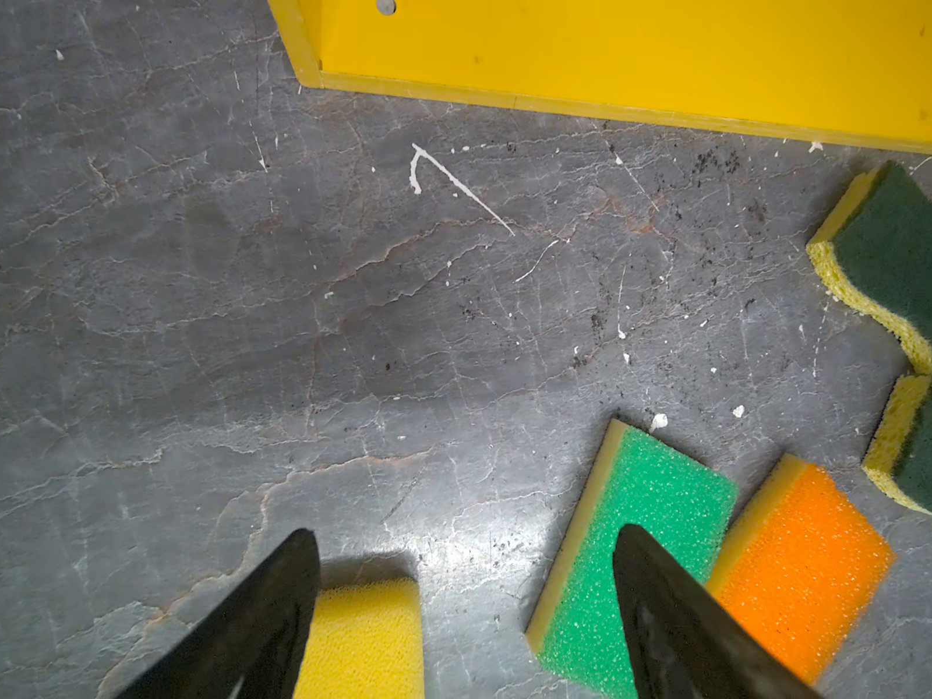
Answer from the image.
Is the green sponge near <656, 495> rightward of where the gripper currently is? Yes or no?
yes
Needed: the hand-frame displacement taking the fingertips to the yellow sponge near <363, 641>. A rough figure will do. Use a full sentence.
My fingers reach the yellow sponge near <363, 641> once I move 4 centimeters left, 9 centimeters down and 3 centimeters forward.
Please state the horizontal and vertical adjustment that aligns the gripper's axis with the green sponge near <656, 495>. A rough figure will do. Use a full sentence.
In the tool frame, pointing the fingers straight at the green sponge near <656, 495> calls for a shift of 10 centimeters right and 7 centimeters down.
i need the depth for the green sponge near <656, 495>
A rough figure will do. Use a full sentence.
The green sponge near <656, 495> sits 20 centimeters from the camera.
